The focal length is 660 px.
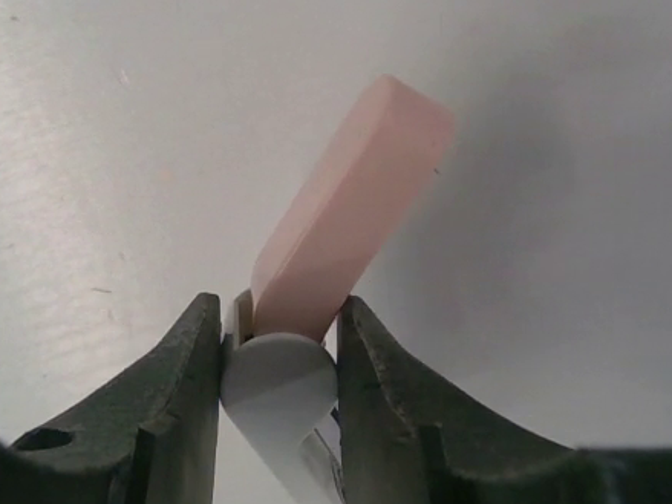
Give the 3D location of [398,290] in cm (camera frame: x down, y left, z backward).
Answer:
(1.1, -1.8, -19.9)

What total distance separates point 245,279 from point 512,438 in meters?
0.133

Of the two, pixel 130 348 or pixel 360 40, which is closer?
pixel 360 40

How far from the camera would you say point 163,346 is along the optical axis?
0.355 feet

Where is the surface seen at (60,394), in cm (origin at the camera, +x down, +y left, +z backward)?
(4.6, 8.9, -20.7)

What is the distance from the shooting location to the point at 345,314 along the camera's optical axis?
0.129m

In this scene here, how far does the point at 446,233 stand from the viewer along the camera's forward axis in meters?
0.195

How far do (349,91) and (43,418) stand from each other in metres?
0.143

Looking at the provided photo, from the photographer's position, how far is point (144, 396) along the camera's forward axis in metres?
0.088

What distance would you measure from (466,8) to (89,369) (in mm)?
156

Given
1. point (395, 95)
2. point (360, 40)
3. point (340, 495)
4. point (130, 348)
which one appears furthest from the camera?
point (130, 348)

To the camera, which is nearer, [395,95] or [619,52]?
[395,95]

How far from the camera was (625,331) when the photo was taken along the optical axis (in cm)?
20.3

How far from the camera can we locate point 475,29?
0.596 feet

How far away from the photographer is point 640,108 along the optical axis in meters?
0.187

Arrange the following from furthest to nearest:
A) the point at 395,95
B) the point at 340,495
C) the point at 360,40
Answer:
the point at 360,40 → the point at 340,495 → the point at 395,95

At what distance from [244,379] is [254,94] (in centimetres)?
8.8

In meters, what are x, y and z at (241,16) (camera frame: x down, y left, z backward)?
(-0.066, 0.027, -0.180)

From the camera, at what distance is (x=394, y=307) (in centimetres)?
20.1

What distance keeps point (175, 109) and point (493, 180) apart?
0.094 m

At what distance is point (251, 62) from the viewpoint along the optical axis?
18.3 cm

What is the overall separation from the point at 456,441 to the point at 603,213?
0.140 m
